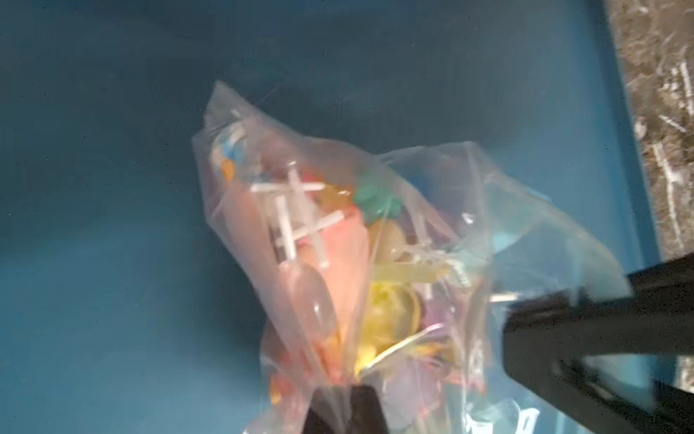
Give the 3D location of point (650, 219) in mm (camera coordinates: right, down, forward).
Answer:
(183, -1, 289)

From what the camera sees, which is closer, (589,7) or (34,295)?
(34,295)

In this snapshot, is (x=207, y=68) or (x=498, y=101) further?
(x=498, y=101)

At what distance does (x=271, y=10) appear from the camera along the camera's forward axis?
7.32 inches

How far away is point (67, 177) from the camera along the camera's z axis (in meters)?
0.154

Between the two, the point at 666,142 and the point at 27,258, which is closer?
the point at 27,258

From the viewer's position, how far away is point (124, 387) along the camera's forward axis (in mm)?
165

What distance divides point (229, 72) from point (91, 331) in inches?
3.79

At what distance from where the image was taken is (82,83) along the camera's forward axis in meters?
0.156

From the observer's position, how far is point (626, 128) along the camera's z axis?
284 millimetres

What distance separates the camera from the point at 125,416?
16.5 cm

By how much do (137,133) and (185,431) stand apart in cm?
9.7

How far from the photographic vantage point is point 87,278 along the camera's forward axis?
0.519 ft

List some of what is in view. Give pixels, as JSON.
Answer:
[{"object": "candies", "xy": [353, 245]}]

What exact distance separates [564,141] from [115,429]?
24.7cm

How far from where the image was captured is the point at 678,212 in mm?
327

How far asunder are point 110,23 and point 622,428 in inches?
7.60

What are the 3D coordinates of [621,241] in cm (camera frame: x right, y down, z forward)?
(16.4, 1.2, 28.9)
